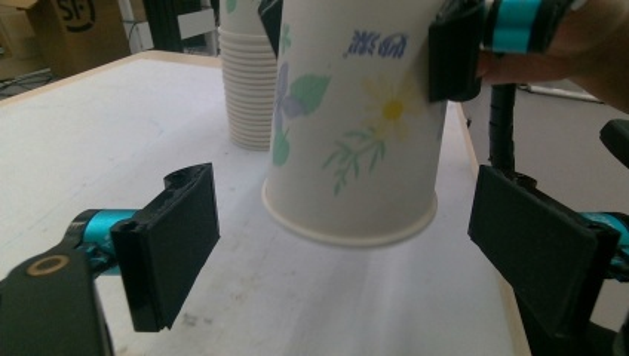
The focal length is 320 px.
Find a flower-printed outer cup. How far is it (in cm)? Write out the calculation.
Position in the image: (347, 193)
Opposite edges: (275, 111), (440, 127)
Size in the image = sqrt((440 - 275)^2 + (127 - 111)^2) = 166 px
Physical size: about 5.0 cm
Distance from the camera = focal length * physical size / size in the image = 320 * 5.0 / 166 = 9.6 cm
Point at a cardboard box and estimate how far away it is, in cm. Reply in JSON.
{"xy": [77, 25], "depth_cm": 196.0}
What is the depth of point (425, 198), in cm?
10.6
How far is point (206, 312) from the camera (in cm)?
17.1
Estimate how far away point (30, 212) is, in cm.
22.6
